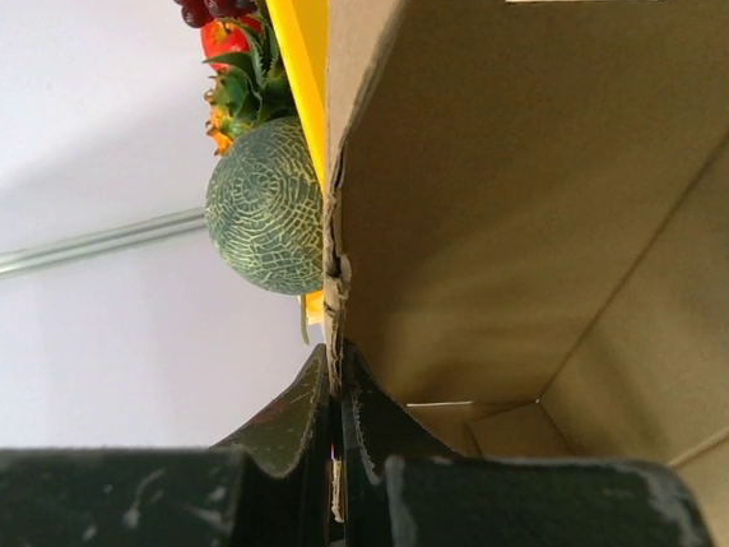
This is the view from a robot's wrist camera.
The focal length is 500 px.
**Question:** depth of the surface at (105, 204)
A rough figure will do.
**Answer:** Roughly 814 mm.

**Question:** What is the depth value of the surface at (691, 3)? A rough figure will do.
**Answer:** Roughly 111 mm.

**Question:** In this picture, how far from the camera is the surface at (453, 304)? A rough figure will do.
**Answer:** Roughly 179 mm.

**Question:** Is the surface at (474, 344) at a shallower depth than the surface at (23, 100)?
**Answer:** Yes.

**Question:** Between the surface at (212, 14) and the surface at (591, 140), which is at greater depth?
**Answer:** The surface at (212, 14).

